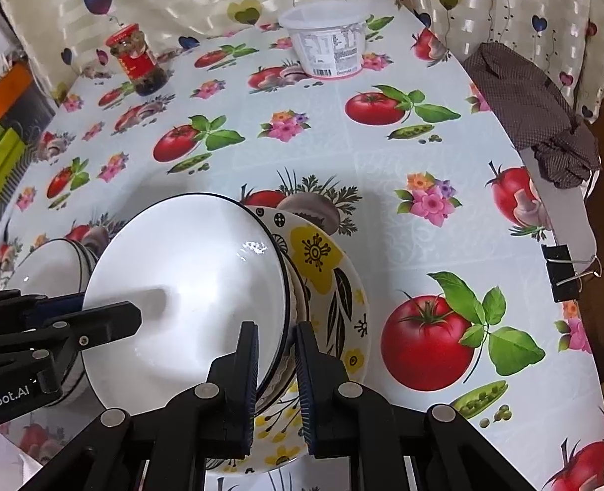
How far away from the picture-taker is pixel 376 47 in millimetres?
390

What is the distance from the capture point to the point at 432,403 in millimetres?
170

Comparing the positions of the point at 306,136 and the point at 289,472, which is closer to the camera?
the point at 289,472

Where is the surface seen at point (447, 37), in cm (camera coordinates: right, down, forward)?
(33.1, -44.9, 49.6)

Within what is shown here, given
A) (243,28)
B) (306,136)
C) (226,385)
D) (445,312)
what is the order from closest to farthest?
(226,385) → (445,312) → (306,136) → (243,28)

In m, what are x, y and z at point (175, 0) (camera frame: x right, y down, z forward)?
(-0.232, -0.486, 0.416)

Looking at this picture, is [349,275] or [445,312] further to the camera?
[445,312]

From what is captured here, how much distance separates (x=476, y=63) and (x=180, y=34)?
636mm

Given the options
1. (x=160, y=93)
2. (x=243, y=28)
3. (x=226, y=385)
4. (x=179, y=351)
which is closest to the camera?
(x=226, y=385)

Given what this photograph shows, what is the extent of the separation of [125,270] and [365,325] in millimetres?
139

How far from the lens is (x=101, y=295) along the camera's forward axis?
14.6 cm

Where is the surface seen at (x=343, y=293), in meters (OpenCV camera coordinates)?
(0.024, 0.027, 0.172)

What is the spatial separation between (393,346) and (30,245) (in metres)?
0.496

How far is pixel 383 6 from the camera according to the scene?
0.405 meters

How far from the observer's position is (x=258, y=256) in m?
0.152

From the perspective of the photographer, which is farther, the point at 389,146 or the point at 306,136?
the point at 306,136

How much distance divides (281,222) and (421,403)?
0.155 metres

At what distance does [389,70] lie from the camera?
0.355 m

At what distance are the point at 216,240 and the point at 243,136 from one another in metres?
0.207

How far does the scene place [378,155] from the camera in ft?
0.918

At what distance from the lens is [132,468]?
53mm

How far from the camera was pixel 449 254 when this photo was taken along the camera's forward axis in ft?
0.720

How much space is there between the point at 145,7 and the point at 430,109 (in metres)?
0.559
